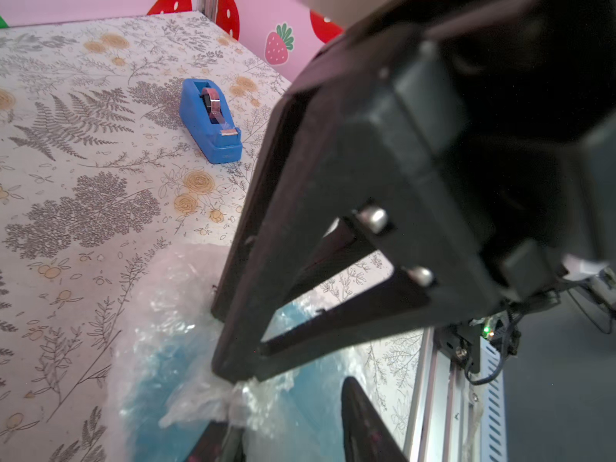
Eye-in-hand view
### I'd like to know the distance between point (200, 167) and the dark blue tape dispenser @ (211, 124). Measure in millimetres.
56 mm.

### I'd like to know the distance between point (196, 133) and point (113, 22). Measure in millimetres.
304 mm.

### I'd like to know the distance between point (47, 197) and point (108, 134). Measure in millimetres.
107 mm.

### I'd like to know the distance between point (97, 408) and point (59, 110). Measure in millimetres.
333 mm.

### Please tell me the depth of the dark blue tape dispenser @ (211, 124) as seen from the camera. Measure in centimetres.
35.1 cm.

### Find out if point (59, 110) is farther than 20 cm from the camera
Yes.

